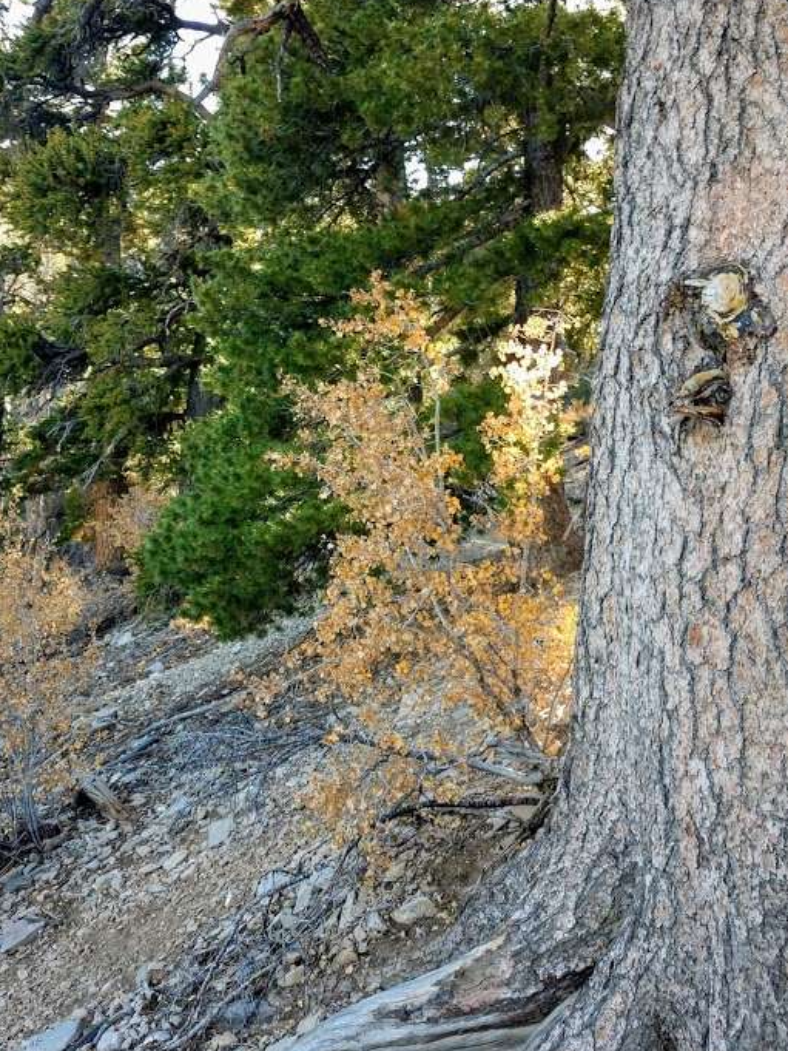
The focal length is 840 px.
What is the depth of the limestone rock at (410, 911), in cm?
281.2
